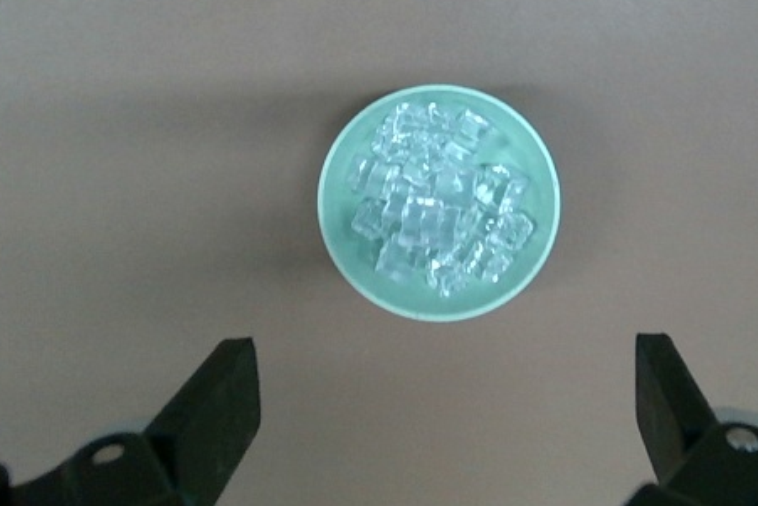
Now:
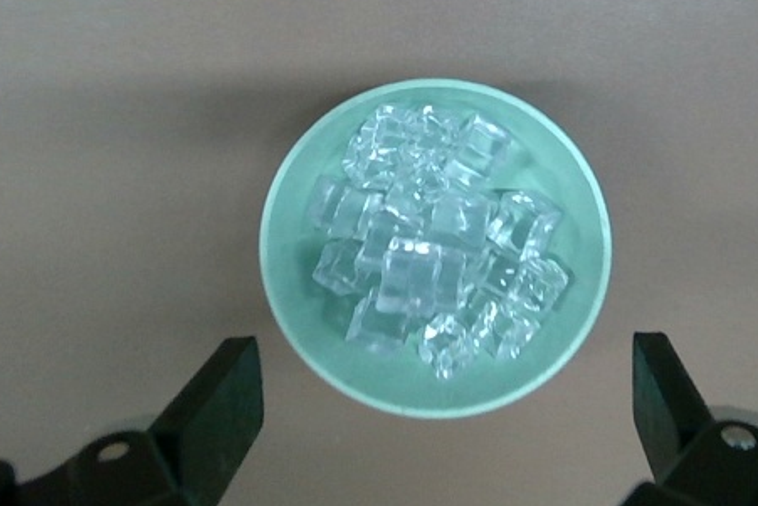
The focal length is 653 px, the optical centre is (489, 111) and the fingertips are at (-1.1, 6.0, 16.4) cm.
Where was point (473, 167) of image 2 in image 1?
[465, 147]
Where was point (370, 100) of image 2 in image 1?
[392, 100]
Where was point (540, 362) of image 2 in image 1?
[512, 283]
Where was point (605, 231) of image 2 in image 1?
[557, 192]
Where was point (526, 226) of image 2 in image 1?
[503, 188]
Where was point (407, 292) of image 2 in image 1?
[419, 234]
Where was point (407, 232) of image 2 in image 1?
[419, 192]
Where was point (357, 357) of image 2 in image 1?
[383, 281]
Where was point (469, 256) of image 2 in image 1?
[463, 210]
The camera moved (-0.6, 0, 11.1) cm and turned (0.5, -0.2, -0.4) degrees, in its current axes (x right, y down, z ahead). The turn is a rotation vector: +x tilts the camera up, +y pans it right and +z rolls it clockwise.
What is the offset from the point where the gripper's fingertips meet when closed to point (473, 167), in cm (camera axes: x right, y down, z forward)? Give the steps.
Same point in image 1: (465, 147)
Lens distortion: small, but there's too little parallax to triangulate reliably
Estimated depth ≈ 27.9 cm
Right of the camera = (x - centre x) × depth / focal length = (473 - 489) × 27.9 / 653 = -0.7 cm
Down from the camera = (y - centre y) × depth / focal length = (167 - 111) × 27.9 / 653 = 2.4 cm
From the fingertips = (right, down, depth) - fingertips = (-0.7, 2.4, 27.9) - (-1.1, 6.0, 16.4) = (0.4, -3.6, 11.5) cm
Would closing now pinch that exact spot? no
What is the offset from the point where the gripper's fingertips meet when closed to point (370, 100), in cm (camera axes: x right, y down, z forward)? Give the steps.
Same point in image 1: (392, 100)
Lens distortion: small, but there's too little parallax to triangulate reliably
Estimated depth ≈ 24.0 cm
Right of the camera = (x - centre x) × depth / focal length = (370 - 489) × 24.0 / 653 = -4.4 cm
Down from the camera = (y - centre y) × depth / focal length = (100 - 111) × 24.0 / 653 = -0.4 cm
From the fingertips = (right, down, depth) - fingertips = (-4.4, -0.4, 24.0) - (-1.1, 6.0, 16.4) = (-3.3, -6.4, 7.6) cm
Would closing now pinch that exact spot? no
